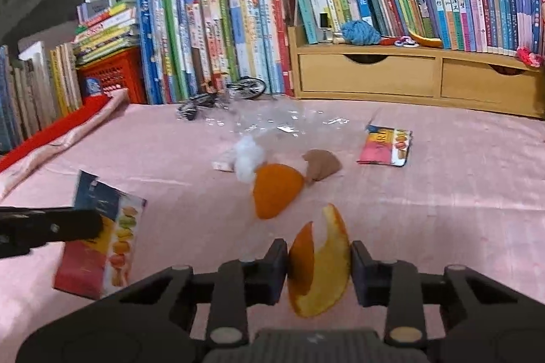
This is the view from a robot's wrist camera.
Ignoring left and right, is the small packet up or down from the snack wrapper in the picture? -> up
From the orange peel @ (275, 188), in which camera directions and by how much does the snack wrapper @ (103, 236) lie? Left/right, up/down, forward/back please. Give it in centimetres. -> left 10.8, down 2.9, back 10.0
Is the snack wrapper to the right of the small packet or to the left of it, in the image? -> left
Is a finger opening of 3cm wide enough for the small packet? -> No
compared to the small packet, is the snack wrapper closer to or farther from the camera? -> closer
